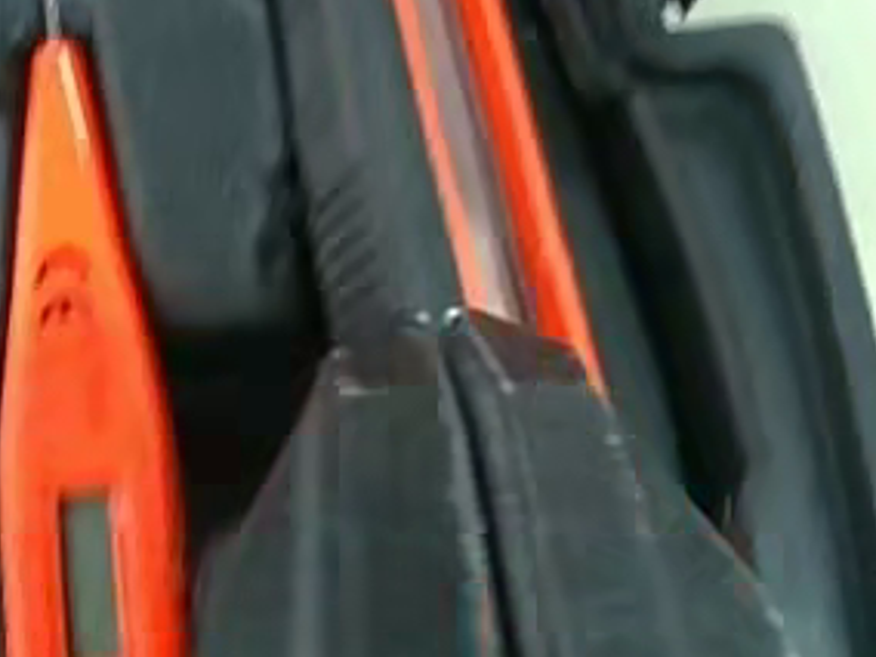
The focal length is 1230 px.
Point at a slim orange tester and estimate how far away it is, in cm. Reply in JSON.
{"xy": [87, 569], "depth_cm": 11.6}
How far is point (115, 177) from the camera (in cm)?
13.5
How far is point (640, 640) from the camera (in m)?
0.060
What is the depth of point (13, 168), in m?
0.136
